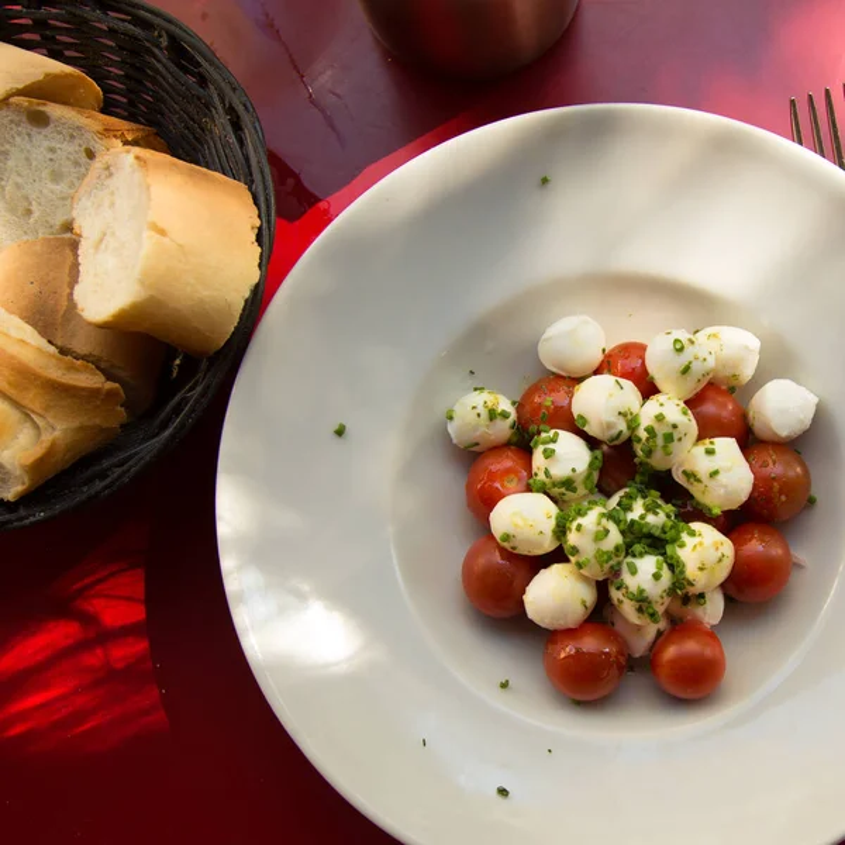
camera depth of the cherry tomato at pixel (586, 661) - 41.9 cm
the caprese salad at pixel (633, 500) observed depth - 43.0 cm
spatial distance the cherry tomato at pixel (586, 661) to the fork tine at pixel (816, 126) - 19.6 cm
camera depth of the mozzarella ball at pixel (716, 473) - 42.4 cm
